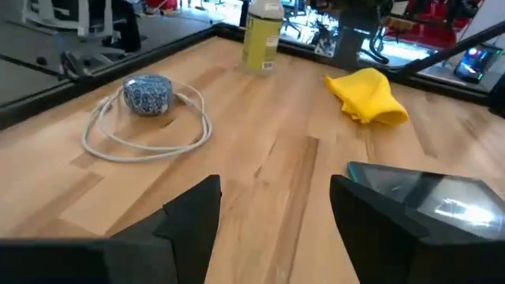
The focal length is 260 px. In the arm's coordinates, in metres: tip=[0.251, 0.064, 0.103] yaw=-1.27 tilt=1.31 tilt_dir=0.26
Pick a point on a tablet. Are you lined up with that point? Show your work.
Tablet: at (427, 193)
Spot straight below the gripper: below the image
Error right in the image ≈ 0.224 m
Error up in the image ≈ 0.143 m
Image right, in the arm's axes = (cos(yaw), sin(yaw)) = (cos(-1.27), sin(-1.27)) = (0.296, -0.955)
Image up, in the arm's axes = (-sin(yaw), cos(yaw)) = (0.955, 0.296)
Move = error right × image right + error up × image up = 0.224 × (0.296, -0.955) + 0.143 × (0.955, 0.296) = (0.203, -0.172) m
Goal = tip + move = (0.251, 0.064) + (0.203, -0.172) = (0.454, -0.108) m
Length of the move = √(0.203² + (-0.172)²) = 0.266 m
Lined up (within 0.02 m)? 0.266 ≥ 0.02, so no
